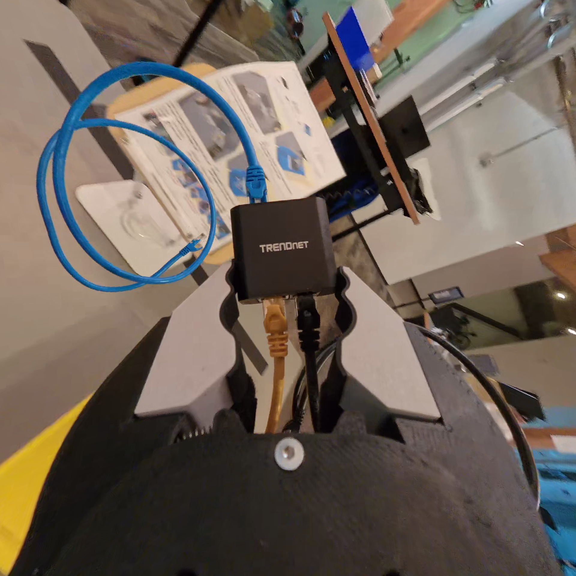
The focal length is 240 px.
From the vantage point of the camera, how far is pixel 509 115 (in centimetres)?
320.1

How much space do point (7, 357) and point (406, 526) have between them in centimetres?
53.8

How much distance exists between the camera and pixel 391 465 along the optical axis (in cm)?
4.8

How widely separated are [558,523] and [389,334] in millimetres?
7015

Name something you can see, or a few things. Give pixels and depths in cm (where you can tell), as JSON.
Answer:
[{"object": "black cord", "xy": [308, 327]}, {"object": "black switch", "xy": [284, 247], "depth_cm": 12.3}, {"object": "blue cord", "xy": [130, 174]}, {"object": "orange cord", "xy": [276, 333]}, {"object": "desk", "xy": [46, 327], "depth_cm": 39.8}]

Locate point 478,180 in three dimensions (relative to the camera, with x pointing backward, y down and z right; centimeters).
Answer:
(-361.9, -160.6, 286.0)

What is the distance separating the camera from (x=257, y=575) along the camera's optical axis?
36mm

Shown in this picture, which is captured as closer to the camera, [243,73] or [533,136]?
[243,73]

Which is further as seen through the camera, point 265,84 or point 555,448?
point 555,448

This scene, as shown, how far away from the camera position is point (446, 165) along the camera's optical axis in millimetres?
3667

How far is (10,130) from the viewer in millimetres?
446

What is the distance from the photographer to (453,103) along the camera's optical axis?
3.333 metres

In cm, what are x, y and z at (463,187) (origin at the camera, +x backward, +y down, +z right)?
(-372.4, -154.6, 270.2)

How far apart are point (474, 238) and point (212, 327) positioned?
5048 millimetres

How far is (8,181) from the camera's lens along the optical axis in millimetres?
421

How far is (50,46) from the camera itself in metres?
0.557

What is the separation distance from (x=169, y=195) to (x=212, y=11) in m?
1.718

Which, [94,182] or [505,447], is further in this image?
[94,182]
